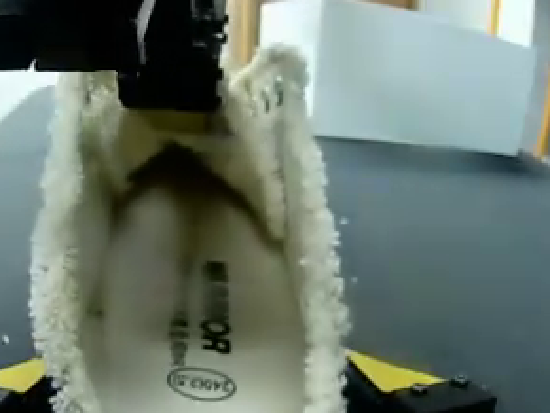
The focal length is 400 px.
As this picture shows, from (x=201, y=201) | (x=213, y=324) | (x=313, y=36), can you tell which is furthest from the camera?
(x=313, y=36)

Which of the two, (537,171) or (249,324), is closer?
(249,324)

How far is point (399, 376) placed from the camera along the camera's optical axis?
0.090 meters

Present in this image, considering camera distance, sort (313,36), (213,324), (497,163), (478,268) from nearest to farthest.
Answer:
(213,324) < (478,268) < (313,36) < (497,163)

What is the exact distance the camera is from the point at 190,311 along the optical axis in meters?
0.114

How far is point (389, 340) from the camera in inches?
6.05

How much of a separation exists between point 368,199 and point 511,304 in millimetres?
125

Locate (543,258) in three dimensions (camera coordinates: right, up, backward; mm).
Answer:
(185, -33, -227)

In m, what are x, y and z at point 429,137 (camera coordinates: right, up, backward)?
(0.175, 0.077, -0.423)

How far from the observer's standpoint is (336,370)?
7.8 cm

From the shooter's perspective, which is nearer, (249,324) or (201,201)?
(249,324)

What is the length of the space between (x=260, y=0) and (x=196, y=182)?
1.422 m

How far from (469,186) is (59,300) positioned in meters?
0.337

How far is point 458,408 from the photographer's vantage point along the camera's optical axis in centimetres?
6.8

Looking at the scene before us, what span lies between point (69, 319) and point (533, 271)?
0.248 meters

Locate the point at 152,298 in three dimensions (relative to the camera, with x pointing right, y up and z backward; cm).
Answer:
(-3.6, -2.8, -11.4)

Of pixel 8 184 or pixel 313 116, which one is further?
pixel 313 116

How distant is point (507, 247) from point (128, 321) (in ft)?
0.776

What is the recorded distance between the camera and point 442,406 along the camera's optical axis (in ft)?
0.228

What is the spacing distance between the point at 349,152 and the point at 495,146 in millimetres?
223

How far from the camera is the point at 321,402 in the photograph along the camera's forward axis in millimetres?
72

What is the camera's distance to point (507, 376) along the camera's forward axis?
13.6 cm

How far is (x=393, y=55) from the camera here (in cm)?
37.5
